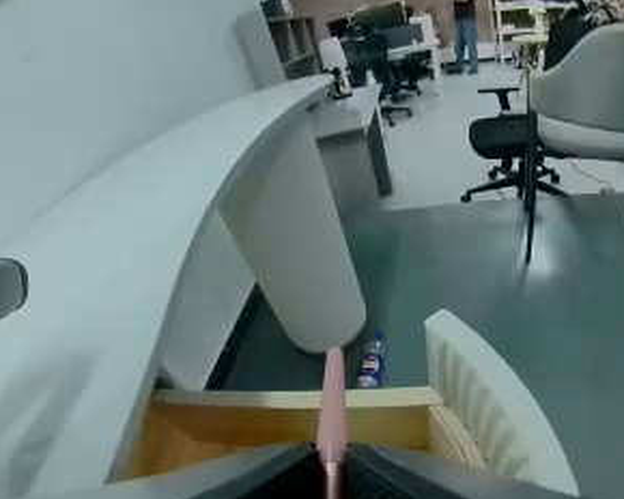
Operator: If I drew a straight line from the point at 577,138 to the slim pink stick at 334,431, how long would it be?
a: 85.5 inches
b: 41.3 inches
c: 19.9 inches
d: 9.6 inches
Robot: b
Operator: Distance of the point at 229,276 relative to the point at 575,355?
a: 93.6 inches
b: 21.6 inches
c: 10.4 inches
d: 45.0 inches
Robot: d
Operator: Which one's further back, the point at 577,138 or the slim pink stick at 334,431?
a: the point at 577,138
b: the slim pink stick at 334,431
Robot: a
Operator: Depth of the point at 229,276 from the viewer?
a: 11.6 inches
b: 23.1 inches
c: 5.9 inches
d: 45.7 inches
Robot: d
